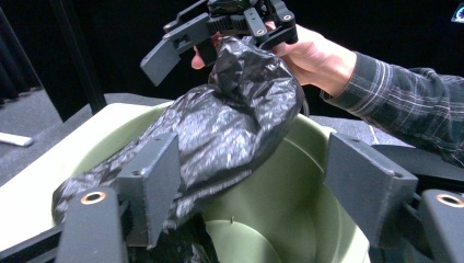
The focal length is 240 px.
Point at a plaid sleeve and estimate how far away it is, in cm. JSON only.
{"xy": [406, 101], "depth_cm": 29.0}
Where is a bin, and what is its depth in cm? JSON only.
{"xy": [277, 220], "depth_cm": 30.5}
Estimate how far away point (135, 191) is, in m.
0.067
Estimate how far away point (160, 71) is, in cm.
22.2
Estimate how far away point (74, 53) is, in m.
1.383
